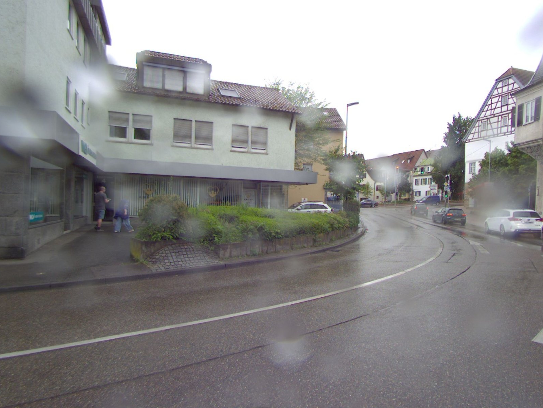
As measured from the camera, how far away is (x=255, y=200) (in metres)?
20.4

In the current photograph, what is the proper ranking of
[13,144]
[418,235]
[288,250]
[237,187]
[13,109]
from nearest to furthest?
[13,109]
[13,144]
[288,250]
[418,235]
[237,187]

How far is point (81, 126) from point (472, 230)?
127 feet

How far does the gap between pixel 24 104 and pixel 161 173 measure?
944 cm

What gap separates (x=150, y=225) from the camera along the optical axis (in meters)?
8.97

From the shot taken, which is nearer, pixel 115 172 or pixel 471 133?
pixel 115 172

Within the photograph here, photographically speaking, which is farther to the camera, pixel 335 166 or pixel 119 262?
pixel 335 166

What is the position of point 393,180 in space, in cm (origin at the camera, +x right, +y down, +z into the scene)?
(2424, -448, 6689)

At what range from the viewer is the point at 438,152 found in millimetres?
75133

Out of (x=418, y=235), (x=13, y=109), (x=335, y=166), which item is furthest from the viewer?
(x=335, y=166)

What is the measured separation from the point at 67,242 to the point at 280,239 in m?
6.80

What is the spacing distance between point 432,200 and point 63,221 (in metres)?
63.3

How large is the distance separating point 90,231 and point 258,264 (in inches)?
286

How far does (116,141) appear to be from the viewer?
1723 cm

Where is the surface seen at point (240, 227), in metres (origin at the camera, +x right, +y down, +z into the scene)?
(-0.98, 0.70, 10.45)

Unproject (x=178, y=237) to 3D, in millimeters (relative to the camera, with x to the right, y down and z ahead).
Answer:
(-2599, 886, 9197)

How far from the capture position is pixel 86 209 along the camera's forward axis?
54.8ft

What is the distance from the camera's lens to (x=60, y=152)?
10720mm

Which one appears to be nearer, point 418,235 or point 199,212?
point 199,212

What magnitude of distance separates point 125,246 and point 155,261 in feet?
7.79

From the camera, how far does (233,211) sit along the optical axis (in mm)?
12649

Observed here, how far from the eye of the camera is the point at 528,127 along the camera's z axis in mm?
22709

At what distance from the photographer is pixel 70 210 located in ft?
53.9
